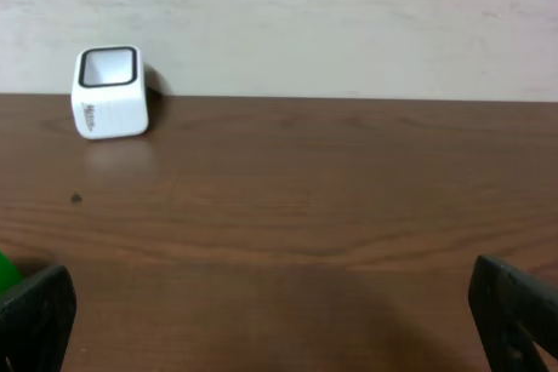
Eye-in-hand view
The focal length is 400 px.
Q: Any idea how wide the white barcode scanner is? Roughly is fine.
A: 8cm.
